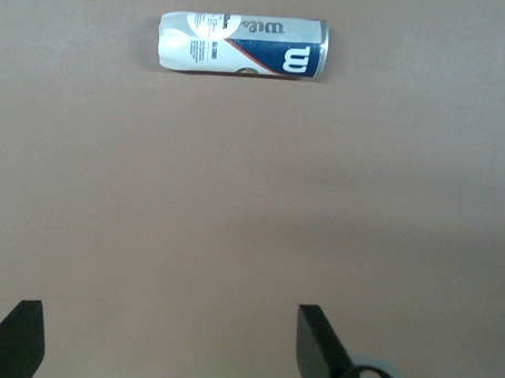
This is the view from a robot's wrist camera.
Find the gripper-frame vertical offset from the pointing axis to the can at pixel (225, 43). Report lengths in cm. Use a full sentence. For the arm to point straight at the can at pixel (225, 43), its up/down shift in the end effector's frame is 18.2 centimeters up.
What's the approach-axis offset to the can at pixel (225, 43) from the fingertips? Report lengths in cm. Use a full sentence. The forward offset of the can at pixel (225, 43) from the gripper's fingertips along the approach axis is 39.7 centimeters.
